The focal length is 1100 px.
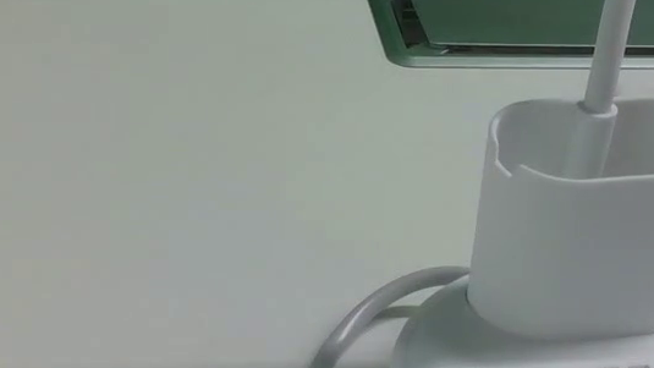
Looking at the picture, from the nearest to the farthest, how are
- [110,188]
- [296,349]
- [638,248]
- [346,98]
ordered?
[638,248] < [296,349] < [110,188] < [346,98]

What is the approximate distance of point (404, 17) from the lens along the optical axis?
57.7 cm

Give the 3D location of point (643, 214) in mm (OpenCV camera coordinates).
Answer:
(87, 8, 302)

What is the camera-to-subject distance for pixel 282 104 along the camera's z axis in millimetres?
499

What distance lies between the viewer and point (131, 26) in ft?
1.844

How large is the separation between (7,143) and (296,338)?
0.170m

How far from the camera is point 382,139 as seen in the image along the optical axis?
0.477m

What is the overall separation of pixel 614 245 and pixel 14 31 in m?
0.353

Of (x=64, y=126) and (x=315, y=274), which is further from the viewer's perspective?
(x=64, y=126)

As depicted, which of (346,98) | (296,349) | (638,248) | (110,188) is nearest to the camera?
(638,248)

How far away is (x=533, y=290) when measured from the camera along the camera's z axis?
0.312 metres

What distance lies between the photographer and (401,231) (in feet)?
1.373

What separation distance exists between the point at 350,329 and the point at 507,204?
0.284 ft

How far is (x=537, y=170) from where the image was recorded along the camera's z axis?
32.1cm

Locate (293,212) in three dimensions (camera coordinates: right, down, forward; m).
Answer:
(-0.013, 0.011, 0.427)

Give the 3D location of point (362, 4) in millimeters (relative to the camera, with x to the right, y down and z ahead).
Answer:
(19, -97, 596)

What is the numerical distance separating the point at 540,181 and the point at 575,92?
0.238 metres

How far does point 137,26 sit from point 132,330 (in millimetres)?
238

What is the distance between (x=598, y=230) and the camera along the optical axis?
0.302 metres

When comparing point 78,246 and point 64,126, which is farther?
point 64,126

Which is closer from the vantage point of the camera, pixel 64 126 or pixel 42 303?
pixel 42 303

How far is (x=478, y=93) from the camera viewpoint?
1.689ft

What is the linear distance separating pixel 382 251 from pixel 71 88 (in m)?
0.181
